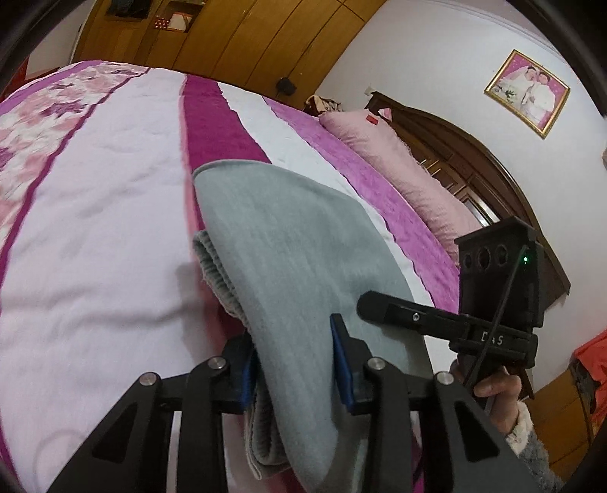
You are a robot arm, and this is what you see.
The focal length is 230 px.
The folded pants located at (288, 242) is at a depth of 11.0 centimetres.
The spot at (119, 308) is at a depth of 13.8 centimetres.
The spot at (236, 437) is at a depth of 12.6 centimetres.
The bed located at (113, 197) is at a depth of 19.0 centimetres.
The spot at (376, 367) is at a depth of 7.3 centimetres.
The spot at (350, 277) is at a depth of 13.3 centimetres.
